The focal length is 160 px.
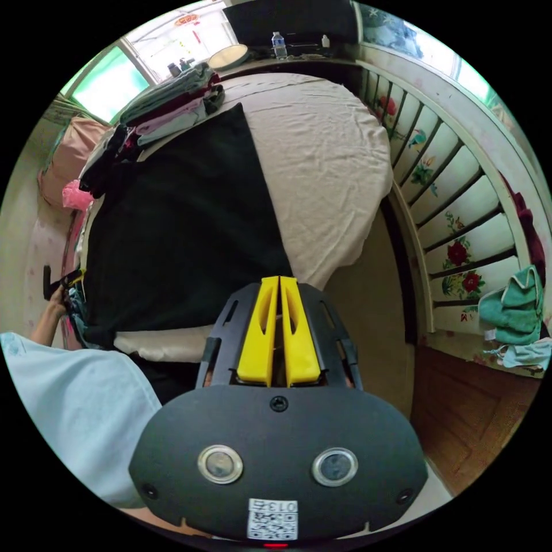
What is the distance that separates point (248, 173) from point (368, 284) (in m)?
1.085

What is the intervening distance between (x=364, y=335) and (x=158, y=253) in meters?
1.239

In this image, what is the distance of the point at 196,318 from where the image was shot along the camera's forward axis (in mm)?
270

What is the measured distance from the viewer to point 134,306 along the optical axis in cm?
29.3

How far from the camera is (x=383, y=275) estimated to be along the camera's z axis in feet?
3.431

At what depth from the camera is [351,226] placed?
0.803ft

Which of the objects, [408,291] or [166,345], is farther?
[408,291]

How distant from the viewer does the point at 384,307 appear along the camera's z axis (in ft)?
3.340

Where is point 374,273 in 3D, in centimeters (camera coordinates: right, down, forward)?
(70.8, -4.4, 106.4)

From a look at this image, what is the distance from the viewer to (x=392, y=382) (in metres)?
0.912

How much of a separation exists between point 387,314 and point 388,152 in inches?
42.55

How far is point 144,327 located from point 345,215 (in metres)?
0.476

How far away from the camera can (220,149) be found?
0.318m

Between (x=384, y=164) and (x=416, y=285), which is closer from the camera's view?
(x=384, y=164)

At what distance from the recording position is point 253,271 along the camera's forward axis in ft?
0.867

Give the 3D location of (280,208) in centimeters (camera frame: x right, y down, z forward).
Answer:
(0.5, -12.5, 26.9)

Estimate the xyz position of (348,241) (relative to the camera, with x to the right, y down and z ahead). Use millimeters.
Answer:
(114, -62, 243)

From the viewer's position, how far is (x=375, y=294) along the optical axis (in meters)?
1.045

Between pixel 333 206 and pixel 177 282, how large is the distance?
32.2cm

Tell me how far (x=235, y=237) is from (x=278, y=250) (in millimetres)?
83
